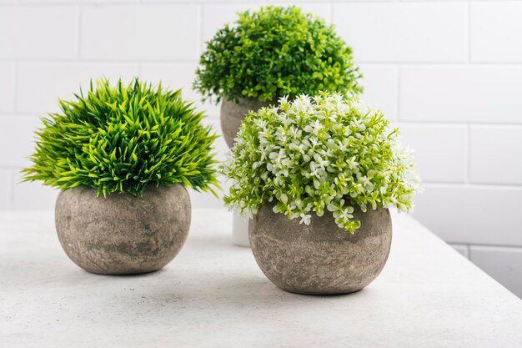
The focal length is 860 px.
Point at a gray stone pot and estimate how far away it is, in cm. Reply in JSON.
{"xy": [320, 251], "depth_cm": 55.0}
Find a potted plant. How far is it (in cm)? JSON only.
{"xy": [272, 66], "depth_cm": 70.2}
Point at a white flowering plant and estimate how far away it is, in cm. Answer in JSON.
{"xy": [319, 161], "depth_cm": 54.1}
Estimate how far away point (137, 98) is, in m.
0.606
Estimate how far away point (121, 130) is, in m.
0.588
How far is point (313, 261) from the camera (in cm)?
55.1
